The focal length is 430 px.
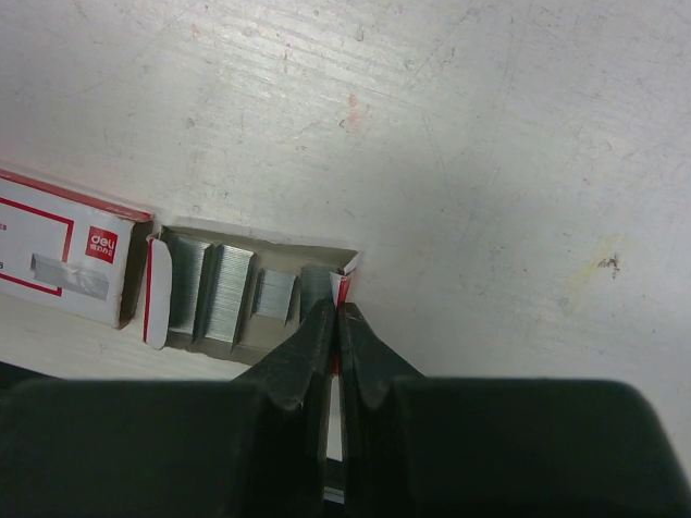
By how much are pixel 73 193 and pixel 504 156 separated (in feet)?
0.467

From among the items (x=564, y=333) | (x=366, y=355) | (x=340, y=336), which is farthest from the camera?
(x=564, y=333)

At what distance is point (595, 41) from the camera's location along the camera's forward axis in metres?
0.128

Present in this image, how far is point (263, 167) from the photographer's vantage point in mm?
139

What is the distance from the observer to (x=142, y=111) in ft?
0.444

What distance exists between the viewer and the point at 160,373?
0.159 m

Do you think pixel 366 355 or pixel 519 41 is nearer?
pixel 366 355

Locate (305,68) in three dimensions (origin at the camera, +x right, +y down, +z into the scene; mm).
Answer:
(-12, -59, 131)

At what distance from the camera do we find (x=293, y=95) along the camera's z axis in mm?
133

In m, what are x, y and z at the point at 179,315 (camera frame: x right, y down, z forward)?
(-0.057, 0.019, 0.146)

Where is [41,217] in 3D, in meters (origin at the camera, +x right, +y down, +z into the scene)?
(-0.098, -0.014, 0.136)

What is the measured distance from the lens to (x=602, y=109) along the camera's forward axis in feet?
0.435

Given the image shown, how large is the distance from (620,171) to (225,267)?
13.3cm

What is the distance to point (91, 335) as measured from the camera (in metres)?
0.156

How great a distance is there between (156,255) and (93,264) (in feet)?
0.070

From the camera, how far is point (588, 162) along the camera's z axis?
137mm

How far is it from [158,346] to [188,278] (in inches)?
1.07

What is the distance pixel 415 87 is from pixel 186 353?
121 mm

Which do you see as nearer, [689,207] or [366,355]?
[366,355]

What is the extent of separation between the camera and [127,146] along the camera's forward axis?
0.138 m

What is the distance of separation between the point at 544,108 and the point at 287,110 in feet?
0.264

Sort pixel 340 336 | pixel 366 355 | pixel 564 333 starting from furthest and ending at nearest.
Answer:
pixel 564 333
pixel 340 336
pixel 366 355
